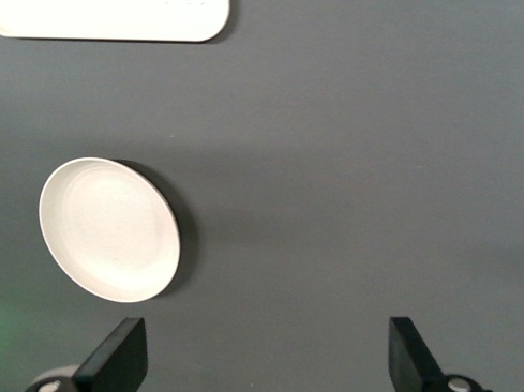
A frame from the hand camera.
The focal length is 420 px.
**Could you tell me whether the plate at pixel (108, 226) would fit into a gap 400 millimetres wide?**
yes

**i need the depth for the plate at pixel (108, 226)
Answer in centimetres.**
54.0

